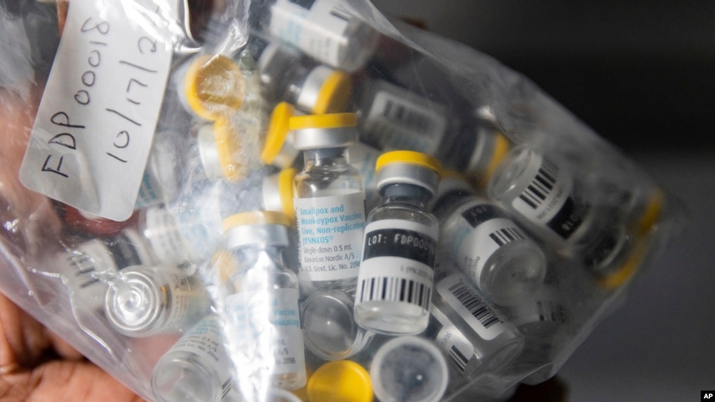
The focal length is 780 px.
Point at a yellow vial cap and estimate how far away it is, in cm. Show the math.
Pixel: (256, 219)
Endpoints: (223, 221), (287, 217)
Size in pixels = √((287 − 223)² + (221 − 217)²) = 64 px
Real size ≈ 1.4 cm
Depth = focal length × real size ÷ size in pixels = 780 × 1.4 ÷ 64 = 17.1 cm
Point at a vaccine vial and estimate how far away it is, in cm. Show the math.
Pixel: (400, 247)
Endpoints: (388, 334), (411, 151)
Size in pixels = √((411 − 388)² + (334 − 151)²) = 184 px
Real size ≈ 3.8 cm
Depth = focal length × real size ÷ size in pixels = 780 × 3.8 ÷ 184 = 16.1 cm
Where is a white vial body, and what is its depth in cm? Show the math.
Pixel: (329, 224)
Endpoints: (329, 150), (330, 287)
Size in pixels = √((330 − 329)² + (287 − 150)²) = 137 px
Real size ≈ 2.9 cm
Depth = focal length × real size ÷ size in pixels = 780 × 2.9 ÷ 137 = 16.5 cm
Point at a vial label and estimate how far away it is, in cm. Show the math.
Pixel: (398, 263)
Endpoints: (387, 300), (408, 221)
Size in pixels = √((408 − 387)² + (300 − 221)²) = 82 px
Real size ≈ 1.7 cm
Depth = focal length × real size ÷ size in pixels = 780 × 1.7 ÷ 82 = 16.2 cm
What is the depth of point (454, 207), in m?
0.18
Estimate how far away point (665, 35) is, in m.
0.23
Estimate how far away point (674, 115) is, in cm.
22.7
